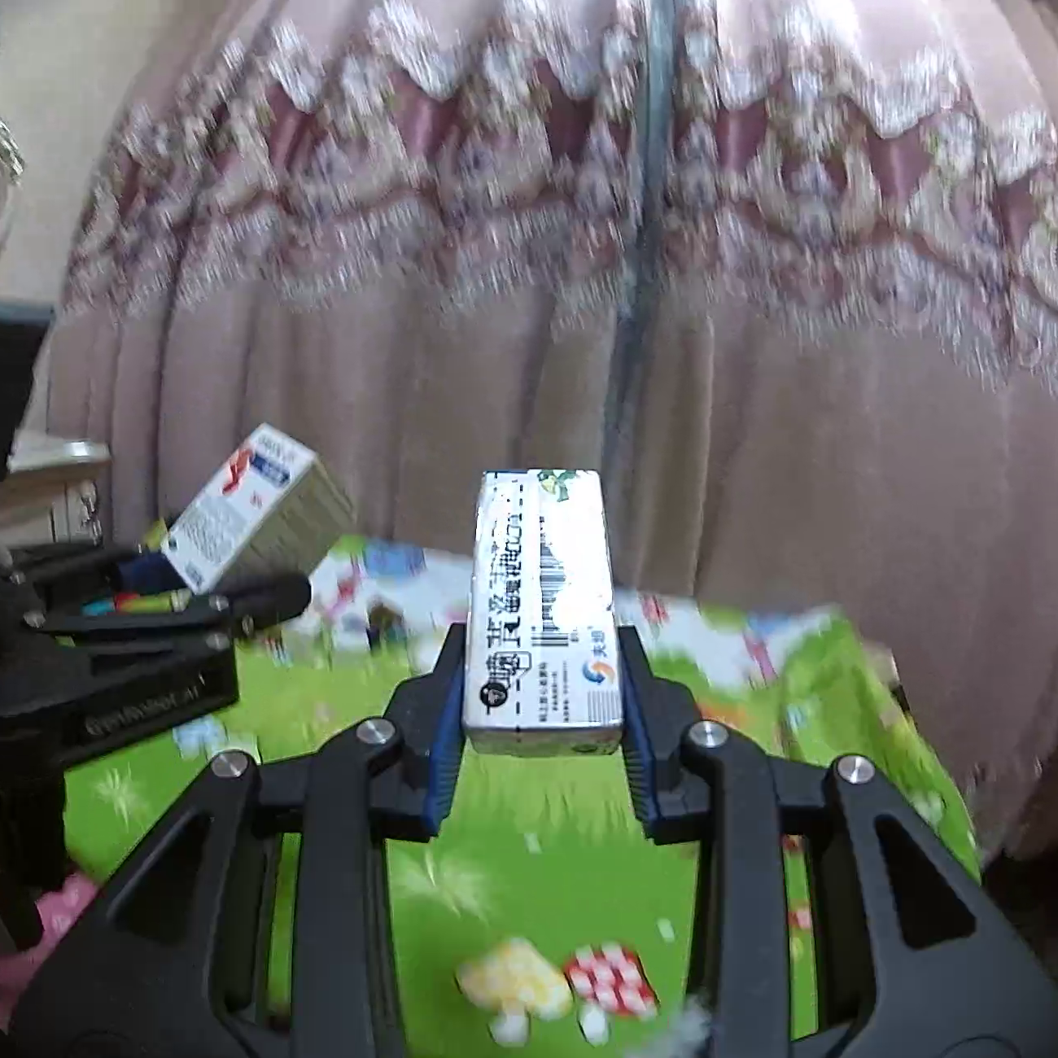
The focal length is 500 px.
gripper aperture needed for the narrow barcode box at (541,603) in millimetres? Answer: 32 millimeters
